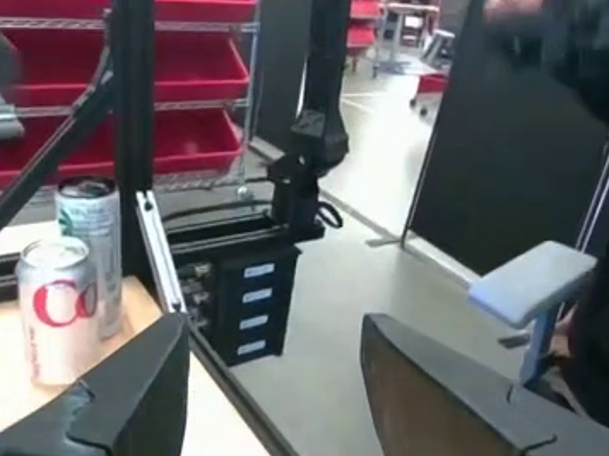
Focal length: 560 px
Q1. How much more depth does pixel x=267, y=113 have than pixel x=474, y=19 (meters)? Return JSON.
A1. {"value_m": 0.98}

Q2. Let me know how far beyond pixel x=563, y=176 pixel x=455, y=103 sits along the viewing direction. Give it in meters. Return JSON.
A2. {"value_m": 0.35}

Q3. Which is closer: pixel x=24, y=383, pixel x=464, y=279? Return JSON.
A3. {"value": "pixel x=24, y=383"}

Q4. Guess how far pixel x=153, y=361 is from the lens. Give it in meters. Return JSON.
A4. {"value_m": 0.08}

